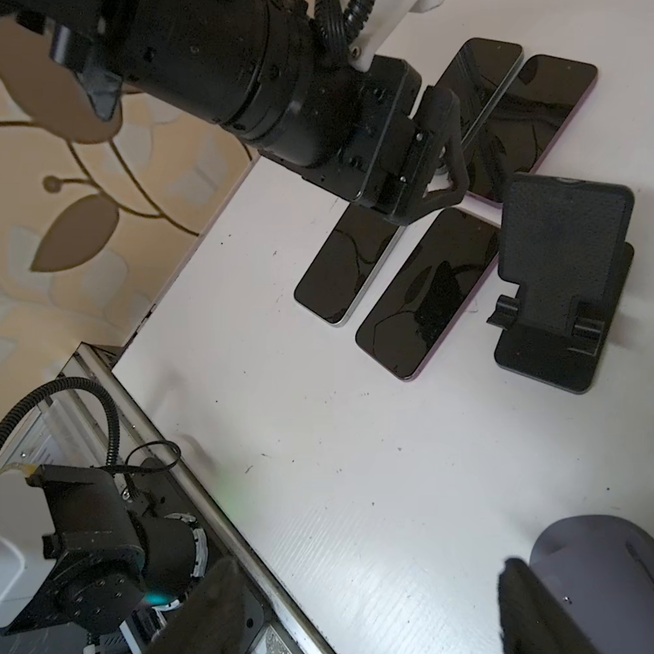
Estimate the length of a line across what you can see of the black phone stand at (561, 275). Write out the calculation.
Physical size ≈ 13.7 cm
Edges: (547, 383), (575, 180)
Apparent size = sqrt((575 - 547)^2 + (383 - 180)^2) = 205 px
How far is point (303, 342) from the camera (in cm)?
42.4
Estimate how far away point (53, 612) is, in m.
0.268
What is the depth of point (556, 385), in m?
0.314
